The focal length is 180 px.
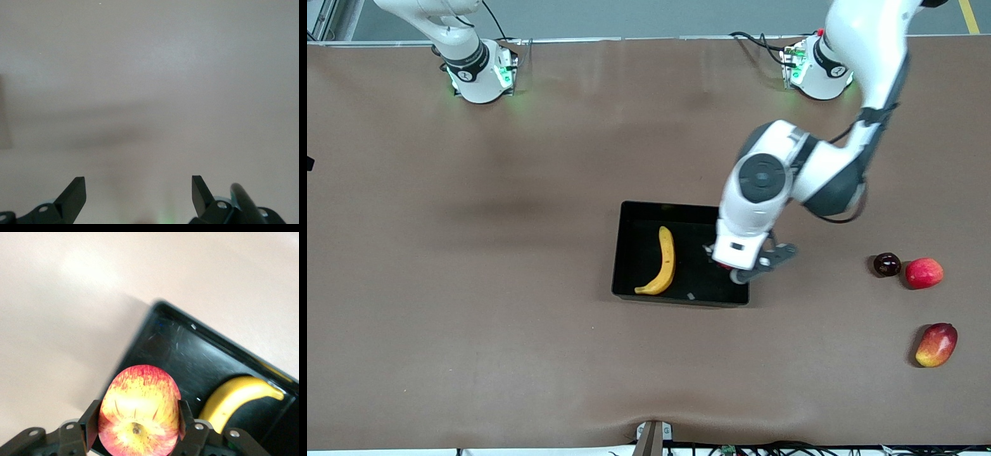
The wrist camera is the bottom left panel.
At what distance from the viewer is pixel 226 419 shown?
1.020 ft

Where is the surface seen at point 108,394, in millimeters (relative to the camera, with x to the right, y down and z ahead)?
(-33, 37, 139)

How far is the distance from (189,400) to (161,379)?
0.729ft

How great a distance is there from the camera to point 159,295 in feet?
1.067

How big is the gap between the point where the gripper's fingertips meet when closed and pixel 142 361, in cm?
18.2

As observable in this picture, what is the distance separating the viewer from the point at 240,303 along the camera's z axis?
318mm

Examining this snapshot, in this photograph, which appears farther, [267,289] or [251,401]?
[251,401]

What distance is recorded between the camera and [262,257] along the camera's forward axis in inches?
12.04

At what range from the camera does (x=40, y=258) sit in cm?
32.9

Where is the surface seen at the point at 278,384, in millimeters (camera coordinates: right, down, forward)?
(236, 71, 332)

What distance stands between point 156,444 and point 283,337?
12.35 inches

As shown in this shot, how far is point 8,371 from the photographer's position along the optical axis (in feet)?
1.201

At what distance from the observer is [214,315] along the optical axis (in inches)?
12.74

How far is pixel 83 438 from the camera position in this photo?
0.104m

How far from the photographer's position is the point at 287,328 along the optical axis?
1.046 feet

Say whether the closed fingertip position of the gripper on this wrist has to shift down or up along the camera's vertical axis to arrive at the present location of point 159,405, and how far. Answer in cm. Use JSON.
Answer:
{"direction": "up", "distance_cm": 2.0}

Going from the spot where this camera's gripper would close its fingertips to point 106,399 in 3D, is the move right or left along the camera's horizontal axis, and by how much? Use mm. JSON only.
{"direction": "left", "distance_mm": 23}

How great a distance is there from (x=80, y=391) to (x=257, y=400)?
343mm

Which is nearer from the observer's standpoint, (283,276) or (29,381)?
(283,276)

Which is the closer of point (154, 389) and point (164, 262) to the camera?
point (154, 389)

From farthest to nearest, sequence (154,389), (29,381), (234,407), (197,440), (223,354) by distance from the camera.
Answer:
(29,381), (223,354), (234,407), (154,389), (197,440)

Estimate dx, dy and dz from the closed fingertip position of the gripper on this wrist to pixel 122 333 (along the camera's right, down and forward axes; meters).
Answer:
(-0.043, -0.085, 0.175)

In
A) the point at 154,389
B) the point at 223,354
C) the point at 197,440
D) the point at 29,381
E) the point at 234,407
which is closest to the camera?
the point at 197,440

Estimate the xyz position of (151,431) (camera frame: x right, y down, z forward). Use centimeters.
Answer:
(0.0, 6.2, 12.9)

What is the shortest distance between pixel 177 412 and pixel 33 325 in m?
0.336

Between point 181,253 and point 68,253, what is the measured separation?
0.665ft

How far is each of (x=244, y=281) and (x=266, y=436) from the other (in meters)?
0.295
